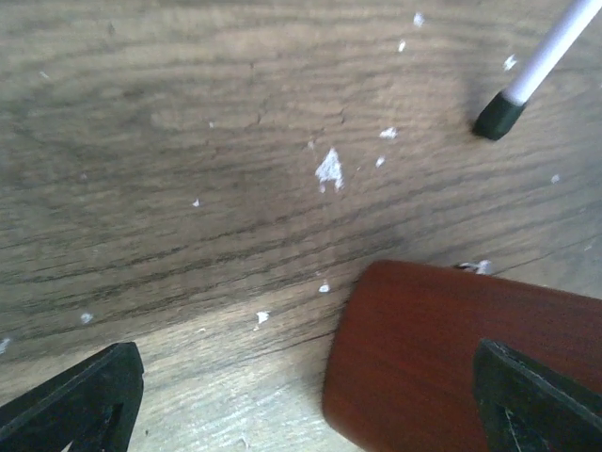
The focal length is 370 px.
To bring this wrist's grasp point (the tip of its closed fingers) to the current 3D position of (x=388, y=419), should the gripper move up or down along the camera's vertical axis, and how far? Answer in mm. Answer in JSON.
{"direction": "down", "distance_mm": 36}

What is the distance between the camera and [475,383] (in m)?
0.094

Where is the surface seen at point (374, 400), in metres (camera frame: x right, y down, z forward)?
(0.028, 0.068, 0.145)

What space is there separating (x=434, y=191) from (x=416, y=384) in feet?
0.375

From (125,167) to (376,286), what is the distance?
0.119m

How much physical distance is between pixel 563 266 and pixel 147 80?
278mm

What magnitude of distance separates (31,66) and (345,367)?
174 millimetres

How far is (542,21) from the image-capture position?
262 mm

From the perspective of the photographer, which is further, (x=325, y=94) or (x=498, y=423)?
(x=325, y=94)

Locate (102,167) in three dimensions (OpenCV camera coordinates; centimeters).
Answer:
(-7.9, -2.4, 14.3)

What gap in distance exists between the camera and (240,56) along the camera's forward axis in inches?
6.66

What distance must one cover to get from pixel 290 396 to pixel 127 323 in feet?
0.255

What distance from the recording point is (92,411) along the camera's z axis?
74 millimetres

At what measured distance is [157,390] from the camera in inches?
5.71

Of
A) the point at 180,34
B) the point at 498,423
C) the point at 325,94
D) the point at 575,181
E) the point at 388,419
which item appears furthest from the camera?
the point at 575,181

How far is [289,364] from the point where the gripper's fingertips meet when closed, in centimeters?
7.8

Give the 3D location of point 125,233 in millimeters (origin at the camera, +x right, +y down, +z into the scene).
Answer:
(-71, 2, 145)

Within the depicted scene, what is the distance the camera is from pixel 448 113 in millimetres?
219

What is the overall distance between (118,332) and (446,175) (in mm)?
185

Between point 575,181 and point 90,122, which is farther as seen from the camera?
point 575,181

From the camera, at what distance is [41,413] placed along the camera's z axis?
61 millimetres

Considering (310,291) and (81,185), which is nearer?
(81,185)

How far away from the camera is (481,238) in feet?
0.728

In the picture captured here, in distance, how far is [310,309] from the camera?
6.85 inches

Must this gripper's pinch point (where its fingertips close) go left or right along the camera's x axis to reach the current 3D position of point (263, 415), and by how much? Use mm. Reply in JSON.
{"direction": "left", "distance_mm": 19}

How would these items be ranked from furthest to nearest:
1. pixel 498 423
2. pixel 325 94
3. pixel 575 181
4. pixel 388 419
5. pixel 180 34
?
pixel 575 181
pixel 325 94
pixel 180 34
pixel 388 419
pixel 498 423

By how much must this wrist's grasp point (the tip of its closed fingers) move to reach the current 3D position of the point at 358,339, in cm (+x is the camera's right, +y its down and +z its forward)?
(2.3, 1.4, 6.8)
